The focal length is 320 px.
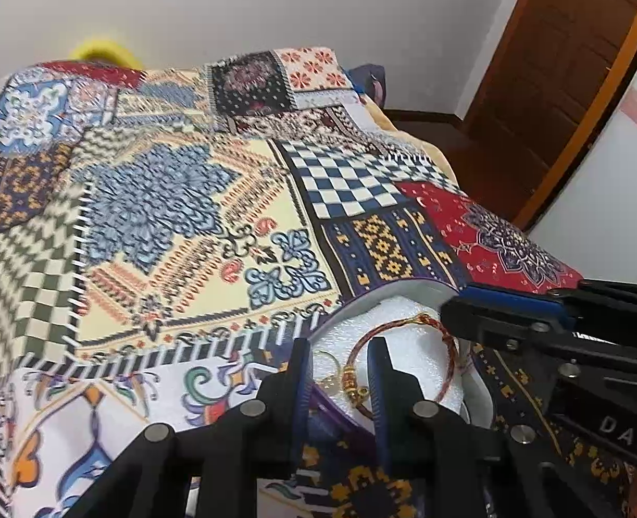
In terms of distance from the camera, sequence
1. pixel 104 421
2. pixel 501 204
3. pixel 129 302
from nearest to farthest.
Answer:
1. pixel 104 421
2. pixel 129 302
3. pixel 501 204

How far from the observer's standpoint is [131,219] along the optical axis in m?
0.203

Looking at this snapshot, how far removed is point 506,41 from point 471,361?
2087mm

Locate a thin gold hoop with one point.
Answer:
[329,362]

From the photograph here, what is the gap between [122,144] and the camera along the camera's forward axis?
30.5cm

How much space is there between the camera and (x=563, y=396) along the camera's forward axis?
0.066 meters

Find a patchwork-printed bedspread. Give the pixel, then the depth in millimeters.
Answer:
(160, 203), 213 millimeters

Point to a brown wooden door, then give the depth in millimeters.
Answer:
[566,52], 1017 millimeters

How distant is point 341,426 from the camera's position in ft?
0.431

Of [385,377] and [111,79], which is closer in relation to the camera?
[385,377]

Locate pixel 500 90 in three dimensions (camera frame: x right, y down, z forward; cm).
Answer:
(108.0, -104.0, 152.0)

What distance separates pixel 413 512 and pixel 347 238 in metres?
0.180

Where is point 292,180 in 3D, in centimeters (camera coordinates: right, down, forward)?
(-2.1, -6.3, 25.1)

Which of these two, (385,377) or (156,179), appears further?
(156,179)

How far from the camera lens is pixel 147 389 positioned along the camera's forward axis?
5.63 inches

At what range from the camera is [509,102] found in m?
1.485

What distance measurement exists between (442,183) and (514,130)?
5.315ft

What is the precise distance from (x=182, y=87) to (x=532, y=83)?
1.769m

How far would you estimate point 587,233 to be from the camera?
0.819 metres

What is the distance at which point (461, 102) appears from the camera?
1836 mm
